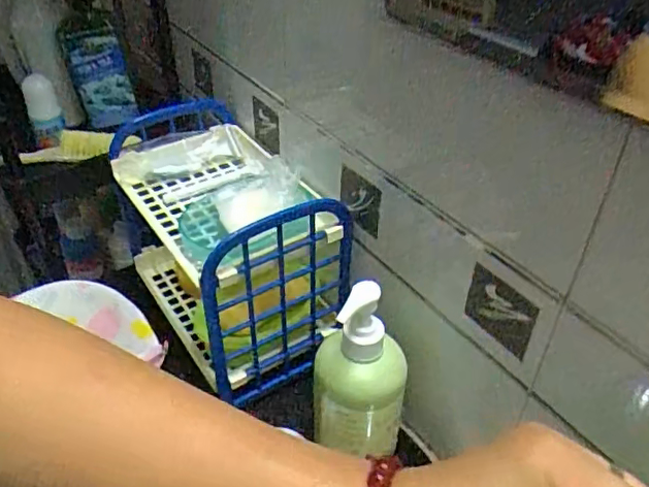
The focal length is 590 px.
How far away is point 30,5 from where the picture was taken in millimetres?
697

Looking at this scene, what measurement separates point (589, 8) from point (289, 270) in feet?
0.972

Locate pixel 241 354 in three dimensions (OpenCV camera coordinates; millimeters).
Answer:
(-72, 96, 511)

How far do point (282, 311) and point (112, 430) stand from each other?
0.851ft

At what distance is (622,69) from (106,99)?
0.557m

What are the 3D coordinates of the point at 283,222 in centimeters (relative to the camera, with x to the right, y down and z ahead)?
(-3.1, -1.6, 44.4)

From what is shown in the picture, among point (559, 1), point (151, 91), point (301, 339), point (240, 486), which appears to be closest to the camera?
point (240, 486)

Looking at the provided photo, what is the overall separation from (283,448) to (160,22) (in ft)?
1.856

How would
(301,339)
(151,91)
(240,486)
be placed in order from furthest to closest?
1. (151,91)
2. (301,339)
3. (240,486)

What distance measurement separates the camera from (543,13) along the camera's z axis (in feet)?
1.442

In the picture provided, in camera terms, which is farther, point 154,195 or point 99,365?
point 154,195

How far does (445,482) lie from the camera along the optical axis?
0.241 m

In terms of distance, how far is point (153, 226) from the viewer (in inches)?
20.90

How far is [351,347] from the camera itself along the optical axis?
1.414 ft

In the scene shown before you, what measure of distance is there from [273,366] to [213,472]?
29.3 centimetres

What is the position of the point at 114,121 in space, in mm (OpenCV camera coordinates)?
(-267, -155, 737)

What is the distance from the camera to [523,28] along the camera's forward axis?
17.60 inches

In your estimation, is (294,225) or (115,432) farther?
(294,225)

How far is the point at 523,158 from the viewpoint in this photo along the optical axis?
0.551 metres

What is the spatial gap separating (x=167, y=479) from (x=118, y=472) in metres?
0.022

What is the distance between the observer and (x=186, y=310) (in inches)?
24.02

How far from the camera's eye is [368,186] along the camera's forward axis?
0.460 metres
